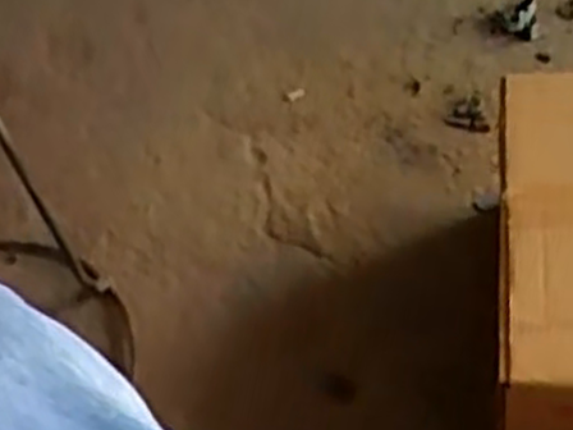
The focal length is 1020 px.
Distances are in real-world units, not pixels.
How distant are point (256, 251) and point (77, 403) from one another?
652 mm

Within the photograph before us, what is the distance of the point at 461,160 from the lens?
102.6 centimetres

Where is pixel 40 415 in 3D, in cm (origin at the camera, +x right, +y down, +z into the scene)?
(-7.8, 6.4, 34.2)

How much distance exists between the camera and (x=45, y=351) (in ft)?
1.156

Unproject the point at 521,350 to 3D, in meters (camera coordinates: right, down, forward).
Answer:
(0.158, 0.091, 0.675)

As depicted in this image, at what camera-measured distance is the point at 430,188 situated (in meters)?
1.010

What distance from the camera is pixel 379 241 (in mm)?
969

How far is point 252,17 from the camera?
125.0 cm

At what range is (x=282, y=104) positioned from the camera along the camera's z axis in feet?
3.807

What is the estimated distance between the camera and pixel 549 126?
799 mm

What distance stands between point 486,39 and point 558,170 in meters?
0.381

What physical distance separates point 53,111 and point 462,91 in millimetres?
470

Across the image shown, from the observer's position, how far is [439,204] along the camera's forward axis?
0.991m

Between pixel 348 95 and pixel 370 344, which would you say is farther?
pixel 348 95

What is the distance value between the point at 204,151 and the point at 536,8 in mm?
401

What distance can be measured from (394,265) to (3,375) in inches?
25.13

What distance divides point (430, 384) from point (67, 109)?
1.917 ft

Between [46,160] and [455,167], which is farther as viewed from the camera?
[46,160]

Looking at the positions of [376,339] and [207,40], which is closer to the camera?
[376,339]

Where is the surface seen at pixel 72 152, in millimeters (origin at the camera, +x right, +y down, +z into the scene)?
(-233, -69, 1166)

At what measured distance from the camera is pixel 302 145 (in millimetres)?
1105

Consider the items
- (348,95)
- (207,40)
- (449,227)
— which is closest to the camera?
(449,227)

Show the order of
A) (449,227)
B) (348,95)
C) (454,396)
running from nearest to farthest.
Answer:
(454,396) → (449,227) → (348,95)
